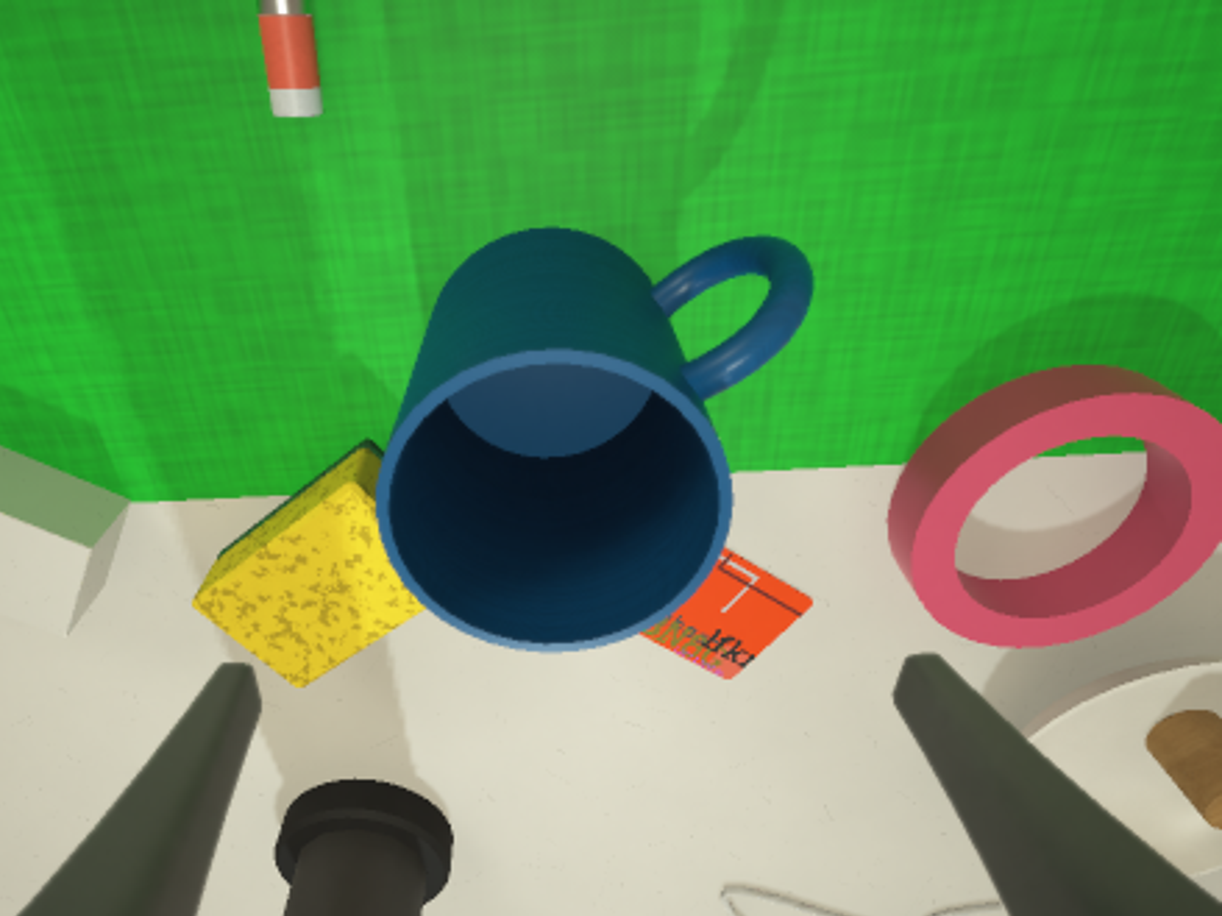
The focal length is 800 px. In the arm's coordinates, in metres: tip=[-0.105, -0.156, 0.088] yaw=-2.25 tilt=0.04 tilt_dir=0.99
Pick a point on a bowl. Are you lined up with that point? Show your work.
Bowl: at (1123, 753)
Spot straight below the gripper: (554, 276)
Gap right in the picture: about 0.268 m
Gap up in the picture: about -0.216 m
Picture right, in the arm's axes = (cos(yaw), sin(yaw)) = (cos(-2.25), sin(-2.25)) = (-0.628, -0.778)
Picture up, in the arm's axes = (-sin(yaw), cos(yaw)) = (0.778, -0.628)
Move = gap right * picture right + gap up * picture up = 0.268 * (-0.628, -0.778) + (-0.216) * (0.778, -0.628) = (-0.336, -0.073) m
Target = tip + move = (-0.105, -0.156) + (-0.336, -0.073) = (-0.441, -0.229) m
Distance to move = sqrt((-0.336)^2 + (-0.073)^2) = 0.344 m
Lined up (within 0.02 m)? 0.344 >= 0.02, so no
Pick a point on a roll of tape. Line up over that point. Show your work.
Roll of tape: at (1098, 577)
Spot straight below the gripper: (554, 276)
Gap right in the picture: about 0.209 m
Gap up in the picture: about -0.109 m
Picture right, in the arm's axes = (cos(yaw), sin(yaw)) = (cos(-2.25), sin(-2.25)) = (-0.628, -0.778)
Picture up, in the arm's axes = (-sin(yaw), cos(yaw)) = (0.778, -0.628)
Move = gap right * picture right + gap up * picture up = 0.209 * (-0.628, -0.778) + (-0.109) * (0.778, -0.628) = (-0.216, -0.094) m
Target = tip + move = (-0.105, -0.156) + (-0.216, -0.094) = (-0.321, -0.250) m
Distance to move = sqrt((-0.216)^2 + (-0.094)^2) = 0.236 m
Lined up to begin with (within 0.02 m)? 0.236 >= 0.02, so no
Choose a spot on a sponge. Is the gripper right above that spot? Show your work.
Sponge: at (310, 574)
Spot straight below the gripper: (554, 276)
Gap right in the picture: about -0.084 m
Gap up in the picture: about -0.096 m
Picture right, in the arm's axes = (cos(yaw), sin(yaw)) = (cos(-2.25), sin(-2.25)) = (-0.628, -0.778)
Picture up, in the arm's axes = (-sin(yaw), cos(yaw)) = (0.778, -0.628)
Move = gap right * picture right + gap up * picture up = -0.084 * (-0.628, -0.778) + (-0.096) * (0.778, -0.628) = (-0.022, 0.126) m
Target = tip + move = (-0.105, -0.156) + (-0.022, 0.126) = (-0.127, -0.030) m
Distance to move = sqrt((-0.022)^2 + 0.126^2) = 0.128 m
Lined up (within 0.02 m)? 0.128 >= 0.02, so no
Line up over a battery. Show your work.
Battery: at (290, 57)
Spot straight below the gripper: (554, 276)
Gap right in the picture: about -0.072 m
Gap up in the picture: about 0.061 m
Picture right, in the arm's axes = (cos(yaw), sin(yaw)) = (cos(-2.25), sin(-2.25)) = (-0.628, -0.778)
Picture up, in the arm's axes = (-sin(yaw), cos(yaw)) = (0.778, -0.628)
Move = gap right * picture right + gap up * picture up = -0.072 * (-0.628, -0.778) + 0.061 * (0.778, -0.628) = (0.093, 0.018) m
Target = tip + move = (-0.105, -0.156) + (0.093, 0.018) = (-0.012, -0.138) m
Distance to move = sqrt(0.093^2 + 0.018^2) = 0.095 m
Lined up to begin with (within 0.02 m)? 0.095 >= 0.02, so no
